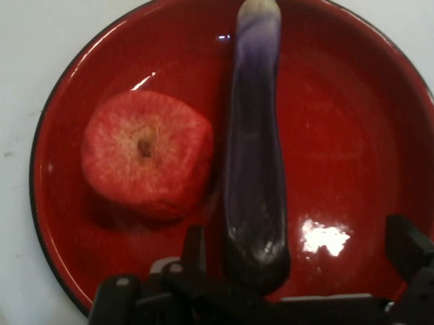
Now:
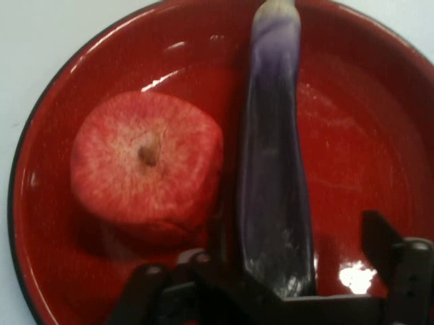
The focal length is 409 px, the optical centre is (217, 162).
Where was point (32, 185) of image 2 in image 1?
[49, 168]
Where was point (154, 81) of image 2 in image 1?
[151, 73]
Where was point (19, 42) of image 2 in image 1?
[30, 37]
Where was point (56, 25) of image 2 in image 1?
[62, 20]
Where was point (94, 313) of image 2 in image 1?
[106, 274]
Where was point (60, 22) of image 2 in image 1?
[65, 17]
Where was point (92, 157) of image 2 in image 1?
[99, 147]
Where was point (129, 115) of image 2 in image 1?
[130, 112]
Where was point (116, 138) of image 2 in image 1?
[119, 131]
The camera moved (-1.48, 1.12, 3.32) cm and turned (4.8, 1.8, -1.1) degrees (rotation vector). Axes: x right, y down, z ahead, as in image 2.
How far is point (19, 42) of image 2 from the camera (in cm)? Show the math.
Match in image 1: (30, 37)
Lens distortion: small
Corrected for the turn = (30, 37) rotated by (-4.8, -1.8, 1.1) degrees = (21, 68)
Shift in y = 68 - 42 = 26 px
Pixels from centre = 68 - 162 = -94 px
Depth = (focal length × move down - pixels from centre × move ahead) / shift = (409 × 1.12 - (-94) × 3.32) / 26 = (458.08 - (-312.08)) / 26 = 770.16 / 26 = 29.6 cm
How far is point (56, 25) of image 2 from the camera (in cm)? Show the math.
Match in image 1: (62, 20)
Lens distortion: small
Corrected for the turn = (62, 20) rotated by (-4.8, -1.8, 1.1) degrees = (54, 53)
Shift in y = 53 - 25 = 28 px
Pixels from centre = 53 - 162 = -109 px
Depth = (focal length × move down - pixels from centre × move ahead) / shift = (409 × 1.12 - (-109) × 3.32) / 28 = (458.08 - (-361.88)) / 28 = 819.96 / 28 = 29.3 cm
